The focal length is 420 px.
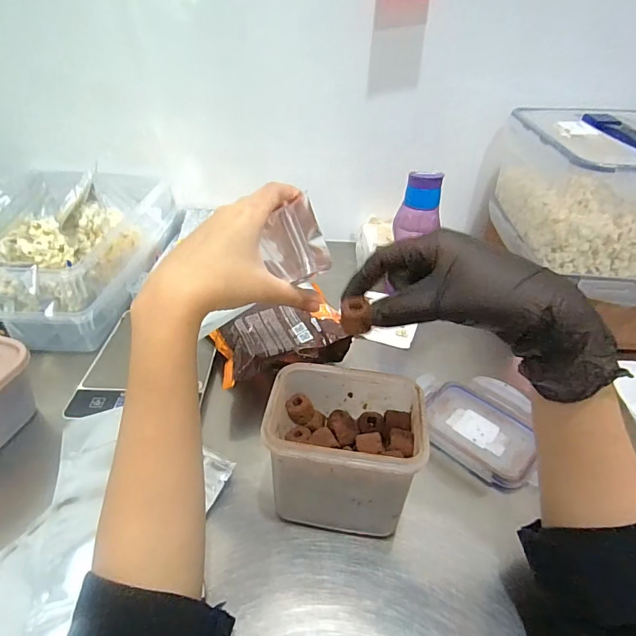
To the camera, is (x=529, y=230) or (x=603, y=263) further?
(x=529, y=230)

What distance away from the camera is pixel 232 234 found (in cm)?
28.2

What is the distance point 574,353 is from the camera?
244 mm

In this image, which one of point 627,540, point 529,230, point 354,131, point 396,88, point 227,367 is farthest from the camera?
point 354,131

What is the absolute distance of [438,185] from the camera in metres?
0.59

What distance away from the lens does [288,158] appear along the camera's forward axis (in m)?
0.81

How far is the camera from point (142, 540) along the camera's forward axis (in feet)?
0.84

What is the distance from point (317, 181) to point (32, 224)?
0.51 metres

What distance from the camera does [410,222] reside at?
0.61 m

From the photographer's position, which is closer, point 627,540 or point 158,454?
point 158,454

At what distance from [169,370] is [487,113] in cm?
69.2

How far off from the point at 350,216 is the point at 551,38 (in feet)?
1.42

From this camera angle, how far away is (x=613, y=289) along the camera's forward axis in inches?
20.66

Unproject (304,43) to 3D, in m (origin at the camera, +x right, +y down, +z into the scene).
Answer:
(-0.023, -0.449, 0.673)

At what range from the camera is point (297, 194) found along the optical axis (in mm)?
350

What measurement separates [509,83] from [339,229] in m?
0.39

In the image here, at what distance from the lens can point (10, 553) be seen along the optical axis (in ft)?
1.15

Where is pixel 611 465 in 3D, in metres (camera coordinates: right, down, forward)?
(0.181, 0.090, 0.273)

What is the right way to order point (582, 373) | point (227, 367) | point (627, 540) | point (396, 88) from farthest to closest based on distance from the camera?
point (396, 88) → point (227, 367) → point (627, 540) → point (582, 373)

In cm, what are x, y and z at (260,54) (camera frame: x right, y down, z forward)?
(-9.6, -43.5, 67.9)

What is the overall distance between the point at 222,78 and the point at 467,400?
629 mm

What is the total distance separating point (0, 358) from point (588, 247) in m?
0.65

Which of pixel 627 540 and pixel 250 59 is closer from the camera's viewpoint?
pixel 627 540
